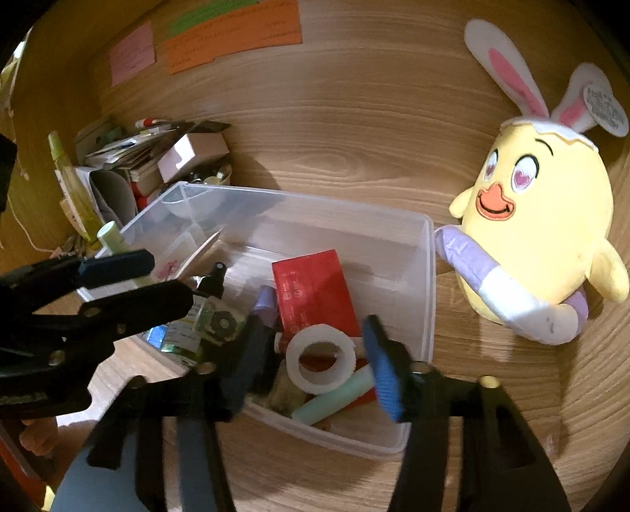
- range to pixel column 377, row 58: 7in
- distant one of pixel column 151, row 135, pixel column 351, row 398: Pixel column 151, row 135
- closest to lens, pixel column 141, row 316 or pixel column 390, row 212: Pixel column 141, row 316
